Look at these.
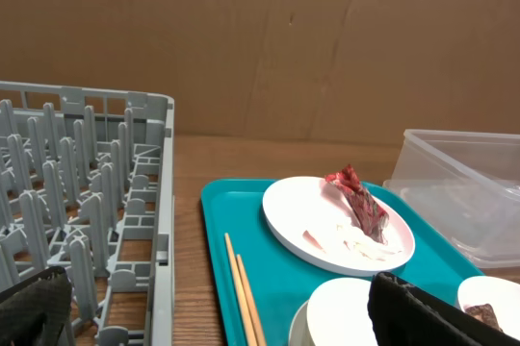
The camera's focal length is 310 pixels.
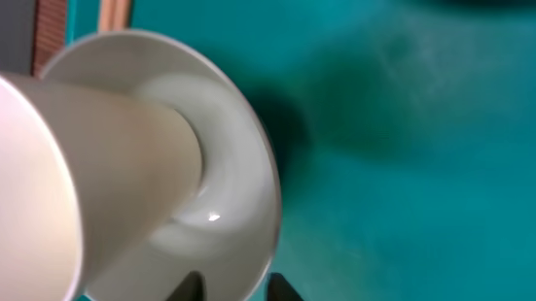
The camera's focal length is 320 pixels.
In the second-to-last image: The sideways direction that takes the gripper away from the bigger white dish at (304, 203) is left.
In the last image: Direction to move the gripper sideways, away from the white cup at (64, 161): right.
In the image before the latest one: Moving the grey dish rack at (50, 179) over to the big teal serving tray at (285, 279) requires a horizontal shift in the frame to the right.
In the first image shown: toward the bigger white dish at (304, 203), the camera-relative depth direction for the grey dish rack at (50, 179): farther
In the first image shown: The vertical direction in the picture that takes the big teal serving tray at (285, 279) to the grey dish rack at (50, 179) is up.
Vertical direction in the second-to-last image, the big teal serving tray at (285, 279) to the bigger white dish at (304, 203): up.
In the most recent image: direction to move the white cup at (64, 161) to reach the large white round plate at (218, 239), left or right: right
